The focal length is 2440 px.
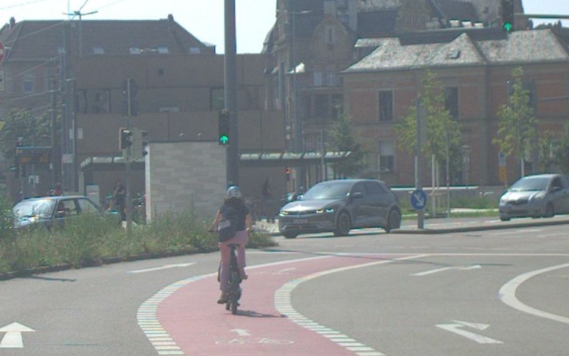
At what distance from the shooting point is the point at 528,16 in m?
58.4

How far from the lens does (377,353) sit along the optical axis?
77.4ft

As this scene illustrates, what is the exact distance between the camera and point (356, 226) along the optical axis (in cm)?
6836

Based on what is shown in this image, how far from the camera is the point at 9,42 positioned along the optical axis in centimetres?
4553

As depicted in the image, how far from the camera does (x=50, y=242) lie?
44.8m

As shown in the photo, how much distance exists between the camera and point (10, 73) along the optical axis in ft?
150

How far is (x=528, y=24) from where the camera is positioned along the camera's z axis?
58.6m

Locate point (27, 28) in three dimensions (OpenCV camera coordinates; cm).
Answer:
(-480, -278, 4543)

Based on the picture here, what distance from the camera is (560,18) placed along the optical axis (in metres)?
58.6

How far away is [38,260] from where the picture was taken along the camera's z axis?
44.0m

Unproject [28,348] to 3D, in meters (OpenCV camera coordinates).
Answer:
(-2.57, 1.70, 24.35)
